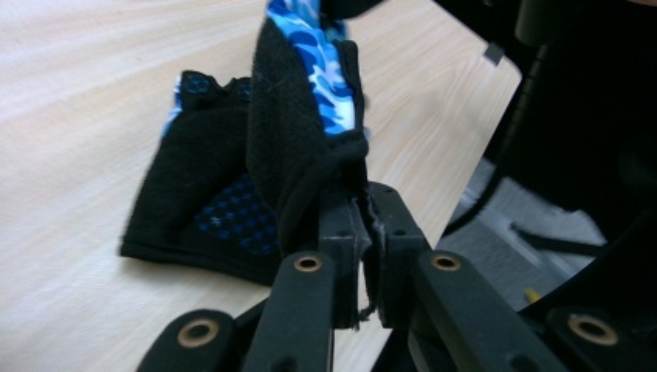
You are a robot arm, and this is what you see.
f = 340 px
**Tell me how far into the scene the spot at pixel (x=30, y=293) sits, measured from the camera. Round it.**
About 12 centimetres

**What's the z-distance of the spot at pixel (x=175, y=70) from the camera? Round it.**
About 20 centimetres

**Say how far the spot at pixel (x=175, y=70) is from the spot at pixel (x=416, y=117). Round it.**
About 17 centimetres

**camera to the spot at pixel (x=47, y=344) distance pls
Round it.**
About 11 centimetres

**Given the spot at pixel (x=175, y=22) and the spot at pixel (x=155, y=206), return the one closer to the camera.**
The spot at pixel (x=155, y=206)

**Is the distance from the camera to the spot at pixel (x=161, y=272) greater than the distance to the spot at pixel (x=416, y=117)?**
No

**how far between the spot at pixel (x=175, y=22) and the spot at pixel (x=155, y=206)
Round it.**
About 15 centimetres

